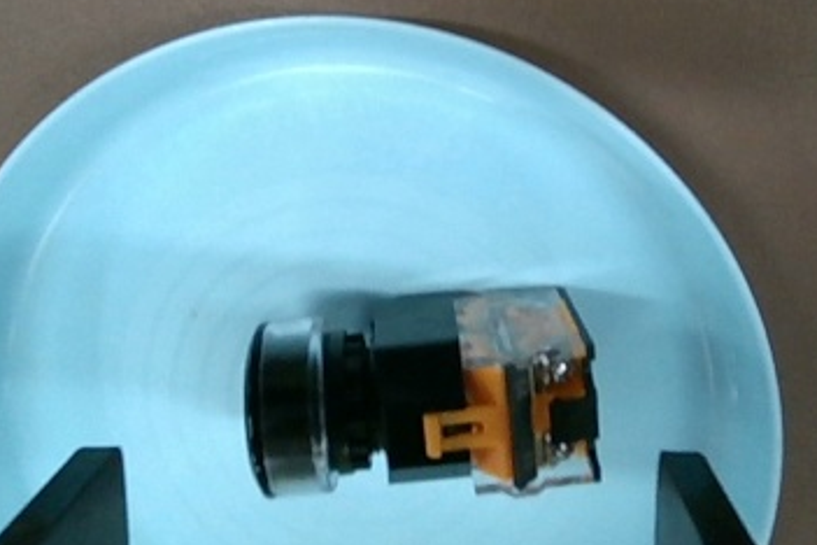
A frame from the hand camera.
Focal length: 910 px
Please estimate how far the orange switch at (429, 394) lies ahead of the gripper tips along its pointing axis. No need to be exact.
Answer:
approx. 7 millimeters
How far above or below the gripper's pointing line does the blue plate at (45, 266) sit in the in-hand camera? No need to be exact.
Answer:
up: 35 millimeters
What's the lateral misalignment of the blue plate at (45, 266) relative to the jaws? No need to be exact.
Answer:
left: 80 millimeters
If the end effector should aim straight at the orange switch at (429, 394), what in-plane move is needed? No need to be exact.
Answer:
right: 7 millimeters and up: 17 millimeters
How far must you still advance to be level with the blue plate at (45, 266)? No need to be exact.
Answer:
approx. 41 millimeters
